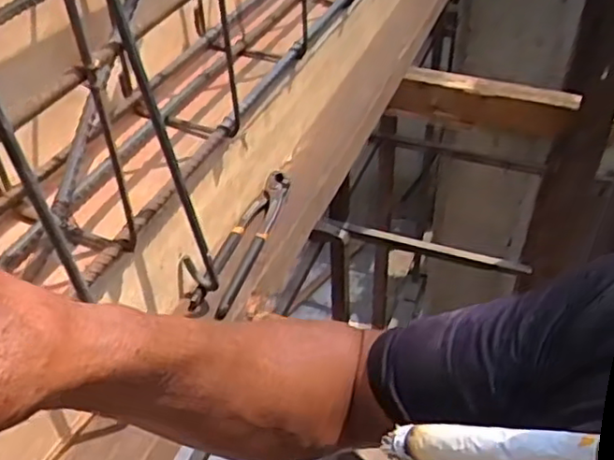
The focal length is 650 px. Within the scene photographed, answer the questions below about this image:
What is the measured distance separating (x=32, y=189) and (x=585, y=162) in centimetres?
94.5

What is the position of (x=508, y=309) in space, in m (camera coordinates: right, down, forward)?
(0.111, 0.044, 0.361)

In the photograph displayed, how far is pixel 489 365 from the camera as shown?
1.139 ft

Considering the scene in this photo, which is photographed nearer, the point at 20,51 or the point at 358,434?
the point at 358,434

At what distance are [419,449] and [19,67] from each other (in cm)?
55.7

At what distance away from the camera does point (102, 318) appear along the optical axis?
0.873 feet

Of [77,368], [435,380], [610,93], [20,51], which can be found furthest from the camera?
[610,93]

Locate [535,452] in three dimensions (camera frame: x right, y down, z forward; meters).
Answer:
(0.044, 0.043, 0.125)

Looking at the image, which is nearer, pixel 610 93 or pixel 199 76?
pixel 199 76

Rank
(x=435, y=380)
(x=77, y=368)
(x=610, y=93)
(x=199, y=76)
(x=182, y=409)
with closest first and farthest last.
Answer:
(x=77, y=368)
(x=182, y=409)
(x=435, y=380)
(x=199, y=76)
(x=610, y=93)

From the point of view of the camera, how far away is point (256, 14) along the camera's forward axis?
34.27 inches

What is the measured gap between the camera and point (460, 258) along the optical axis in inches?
84.83

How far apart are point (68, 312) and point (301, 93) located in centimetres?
66.5

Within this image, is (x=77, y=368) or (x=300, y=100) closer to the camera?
(x=77, y=368)

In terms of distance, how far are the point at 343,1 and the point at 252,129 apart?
0.290 meters

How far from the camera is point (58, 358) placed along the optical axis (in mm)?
240

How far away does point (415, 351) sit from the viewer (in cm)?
38.7

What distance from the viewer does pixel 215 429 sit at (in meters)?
0.348

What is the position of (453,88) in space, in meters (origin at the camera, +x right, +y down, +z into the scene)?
(0.252, -0.244, 1.123)

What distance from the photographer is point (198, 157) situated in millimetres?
613

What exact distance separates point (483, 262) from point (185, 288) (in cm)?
162.4

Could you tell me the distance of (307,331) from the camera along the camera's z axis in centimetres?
41.1

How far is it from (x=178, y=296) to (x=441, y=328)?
0.340m
